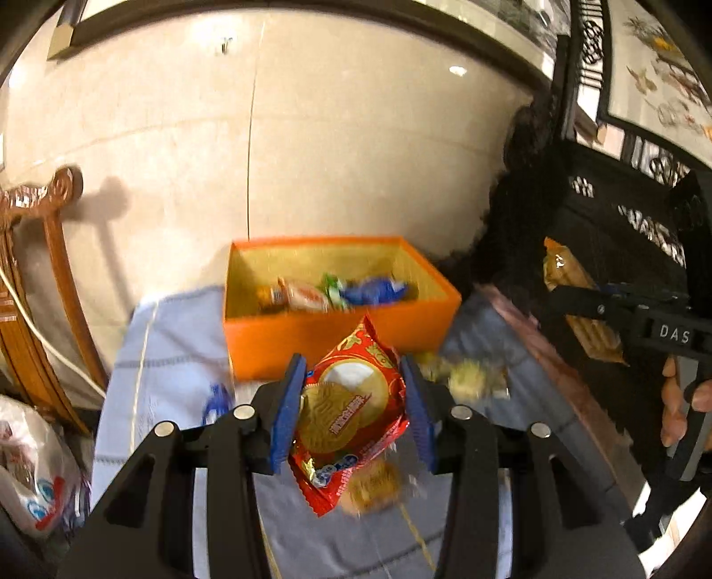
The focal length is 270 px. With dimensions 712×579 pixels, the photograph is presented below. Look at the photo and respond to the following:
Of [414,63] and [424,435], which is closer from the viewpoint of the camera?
[424,435]

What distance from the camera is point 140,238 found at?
38.5cm

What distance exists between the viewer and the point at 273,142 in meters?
0.38

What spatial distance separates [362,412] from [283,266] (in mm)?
427

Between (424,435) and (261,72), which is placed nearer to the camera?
(424,435)

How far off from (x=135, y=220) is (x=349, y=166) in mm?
399

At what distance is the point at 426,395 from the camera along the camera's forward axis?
0.305 ft

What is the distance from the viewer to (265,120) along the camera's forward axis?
35.4 cm

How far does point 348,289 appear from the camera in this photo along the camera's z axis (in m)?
0.52

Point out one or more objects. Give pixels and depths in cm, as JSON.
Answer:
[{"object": "open orange box", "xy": [297, 338], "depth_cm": 32.6}, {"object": "pale blue cloth", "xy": [178, 348], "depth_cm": 36.8}, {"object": "cream wall", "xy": [356, 134], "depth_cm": 40.9}, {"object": "red biscuit packet", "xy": [352, 419], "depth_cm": 10.5}]

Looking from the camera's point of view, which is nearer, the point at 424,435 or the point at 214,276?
the point at 424,435

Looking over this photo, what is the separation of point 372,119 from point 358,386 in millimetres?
440

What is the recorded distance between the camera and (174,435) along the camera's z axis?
6.6 cm

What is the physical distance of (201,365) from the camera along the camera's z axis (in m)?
0.35

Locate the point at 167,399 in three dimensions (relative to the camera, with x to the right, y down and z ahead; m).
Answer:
(-0.254, 0.146, 0.294)

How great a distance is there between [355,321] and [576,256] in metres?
0.46

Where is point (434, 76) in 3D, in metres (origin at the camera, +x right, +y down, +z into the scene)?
(0.148, -0.393, 0.368)

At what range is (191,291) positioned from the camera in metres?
0.47
